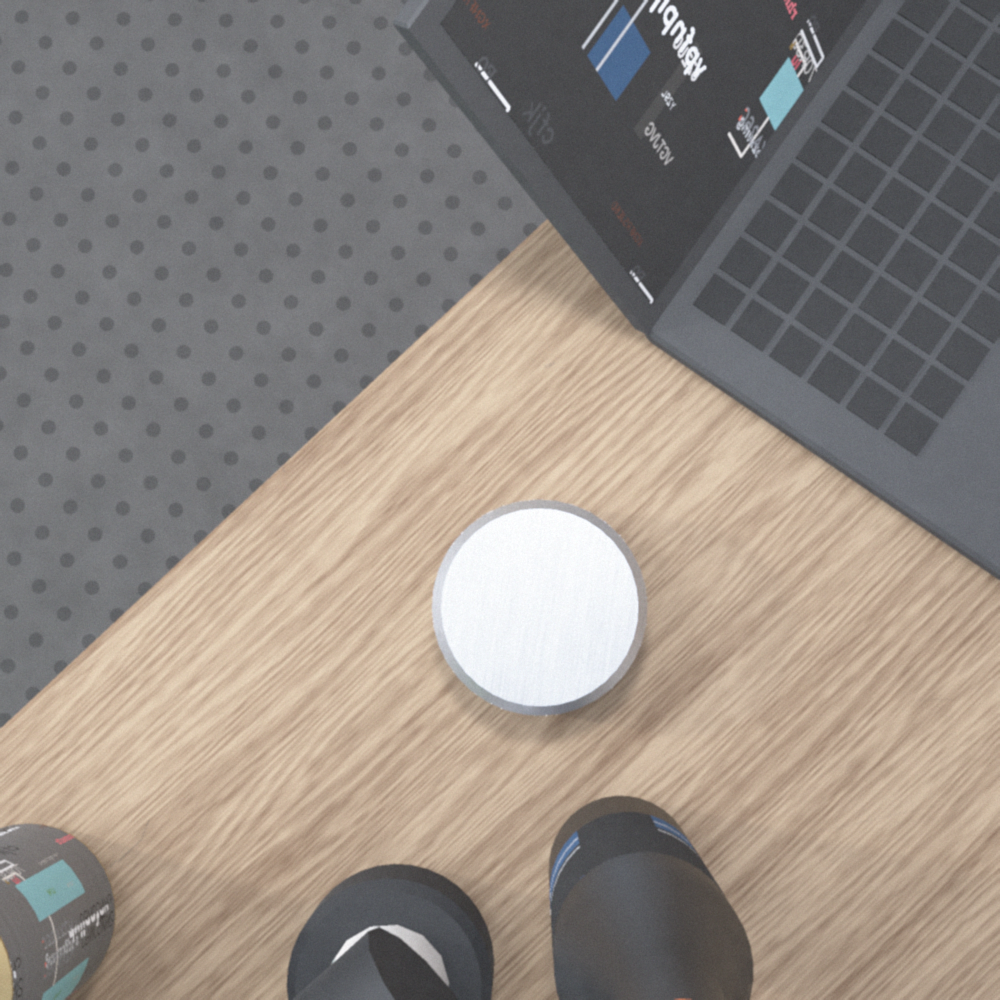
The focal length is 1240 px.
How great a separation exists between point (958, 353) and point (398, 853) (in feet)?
1.016

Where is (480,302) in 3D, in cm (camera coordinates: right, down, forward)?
(-0.8, -8.5, 53.2)

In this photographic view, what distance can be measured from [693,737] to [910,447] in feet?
0.488

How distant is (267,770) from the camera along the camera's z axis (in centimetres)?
51.8

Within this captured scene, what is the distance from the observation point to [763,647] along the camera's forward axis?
51.7 cm

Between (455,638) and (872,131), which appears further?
(872,131)

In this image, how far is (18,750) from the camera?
52.2 cm

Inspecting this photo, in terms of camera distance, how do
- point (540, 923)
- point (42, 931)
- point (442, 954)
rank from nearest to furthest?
point (42, 931) < point (442, 954) < point (540, 923)

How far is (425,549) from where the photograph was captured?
0.524 meters

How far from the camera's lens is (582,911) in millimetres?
371

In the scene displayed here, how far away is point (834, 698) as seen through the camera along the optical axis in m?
0.514

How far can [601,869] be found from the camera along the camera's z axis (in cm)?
39.1

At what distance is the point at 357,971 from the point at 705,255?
1.022 ft

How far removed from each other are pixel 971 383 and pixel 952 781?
16.4cm

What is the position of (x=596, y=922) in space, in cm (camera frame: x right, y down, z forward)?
(2.8, 12.3, 36.1)

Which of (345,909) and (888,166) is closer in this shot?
(345,909)

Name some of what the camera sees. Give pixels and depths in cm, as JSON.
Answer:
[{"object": "can", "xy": [539, 607], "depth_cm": 48.6}]

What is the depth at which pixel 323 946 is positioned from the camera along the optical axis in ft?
1.568
